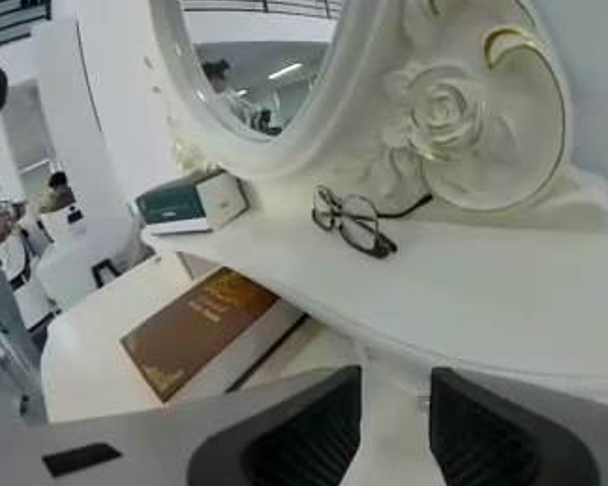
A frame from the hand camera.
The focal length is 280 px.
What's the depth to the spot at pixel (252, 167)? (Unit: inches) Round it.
I'd estimate 15 in.
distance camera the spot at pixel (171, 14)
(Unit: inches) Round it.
Close to 17 in.
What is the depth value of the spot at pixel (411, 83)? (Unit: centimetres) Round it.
I'd estimate 18 cm.
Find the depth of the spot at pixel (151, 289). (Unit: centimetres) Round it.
About 53 cm from the camera.
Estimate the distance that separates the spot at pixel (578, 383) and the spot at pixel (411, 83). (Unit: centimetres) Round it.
My estimate is 21 cm.
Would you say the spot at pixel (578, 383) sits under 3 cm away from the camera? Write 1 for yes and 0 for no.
0
